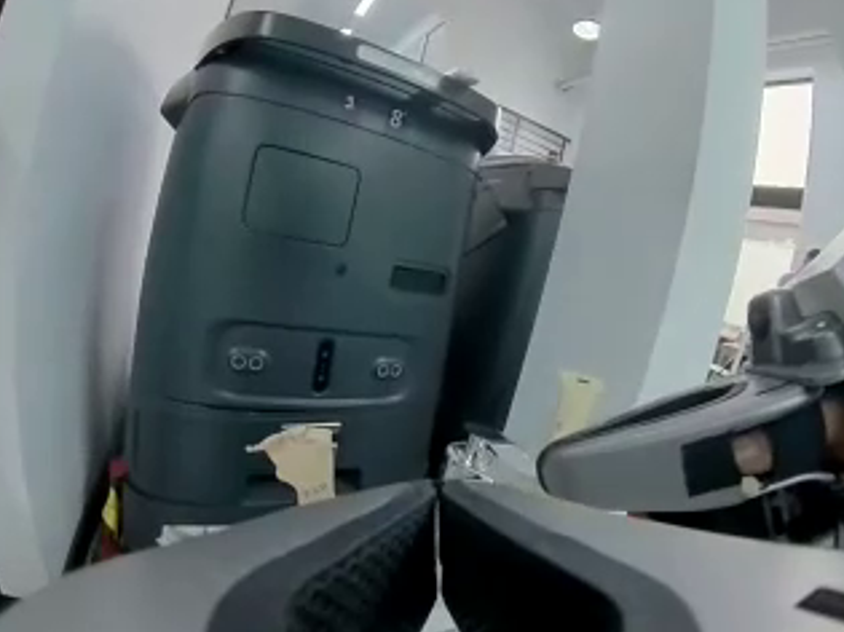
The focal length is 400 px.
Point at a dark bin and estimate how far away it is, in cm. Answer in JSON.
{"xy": [306, 247], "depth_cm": 57.7}
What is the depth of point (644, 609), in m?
0.045
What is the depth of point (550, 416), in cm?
64.7
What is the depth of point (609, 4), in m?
0.644
